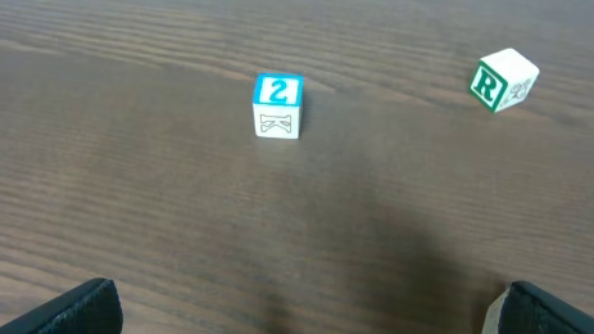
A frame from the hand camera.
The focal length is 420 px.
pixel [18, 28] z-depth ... 0.350 m
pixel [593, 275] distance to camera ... 0.223 m
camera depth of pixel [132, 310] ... 0.210 m
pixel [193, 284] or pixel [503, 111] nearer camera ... Pixel [193, 284]
